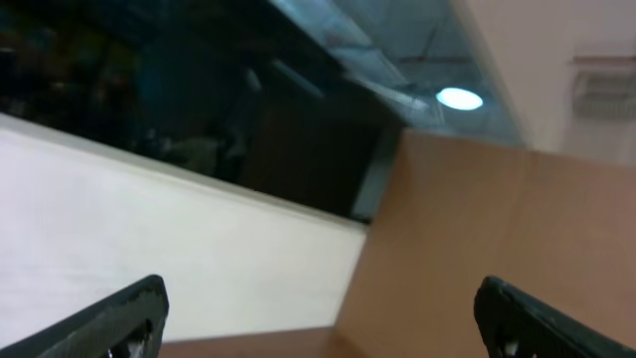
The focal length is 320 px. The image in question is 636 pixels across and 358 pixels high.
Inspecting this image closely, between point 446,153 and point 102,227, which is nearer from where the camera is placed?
point 102,227

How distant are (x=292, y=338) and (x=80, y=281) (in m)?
0.592

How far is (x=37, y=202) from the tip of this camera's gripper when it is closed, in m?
0.580

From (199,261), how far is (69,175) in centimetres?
30.6

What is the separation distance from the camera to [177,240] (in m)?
0.659

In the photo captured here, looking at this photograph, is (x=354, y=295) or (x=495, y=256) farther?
(x=354, y=295)

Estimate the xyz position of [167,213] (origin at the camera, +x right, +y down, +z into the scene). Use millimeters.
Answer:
(-299, 67, 631)

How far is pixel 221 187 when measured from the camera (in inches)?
27.83

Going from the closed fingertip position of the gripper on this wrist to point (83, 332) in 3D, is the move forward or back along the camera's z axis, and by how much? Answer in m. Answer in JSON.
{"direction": "back", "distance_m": 0.032}

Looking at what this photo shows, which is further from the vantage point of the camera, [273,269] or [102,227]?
[273,269]

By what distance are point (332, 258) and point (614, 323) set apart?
0.680m

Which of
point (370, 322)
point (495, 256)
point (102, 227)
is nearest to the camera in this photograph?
point (102, 227)

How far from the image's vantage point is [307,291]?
0.997 meters

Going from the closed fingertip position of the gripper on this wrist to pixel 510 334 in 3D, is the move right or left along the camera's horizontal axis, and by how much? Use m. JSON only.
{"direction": "right", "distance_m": 0.048}

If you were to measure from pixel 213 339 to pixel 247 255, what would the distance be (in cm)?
22.1

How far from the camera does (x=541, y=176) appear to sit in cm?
79.6

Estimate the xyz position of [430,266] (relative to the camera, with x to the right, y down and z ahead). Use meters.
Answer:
(0.321, 0.251, 0.932)

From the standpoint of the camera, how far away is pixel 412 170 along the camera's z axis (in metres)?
1.031

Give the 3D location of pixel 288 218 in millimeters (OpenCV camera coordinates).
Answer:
(-83, 103, 861)

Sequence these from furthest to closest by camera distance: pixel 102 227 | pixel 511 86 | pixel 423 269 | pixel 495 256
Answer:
pixel 423 269 → pixel 495 256 → pixel 511 86 → pixel 102 227

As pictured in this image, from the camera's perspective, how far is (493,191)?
0.861 metres

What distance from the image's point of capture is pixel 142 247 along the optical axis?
0.615 metres

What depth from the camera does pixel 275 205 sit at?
0.822 m

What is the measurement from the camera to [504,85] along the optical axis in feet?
2.352

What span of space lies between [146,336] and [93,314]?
2.2 cm

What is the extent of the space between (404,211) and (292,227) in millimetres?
372

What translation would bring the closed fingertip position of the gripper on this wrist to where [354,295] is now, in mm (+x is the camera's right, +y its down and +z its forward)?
(117, 359, 993)
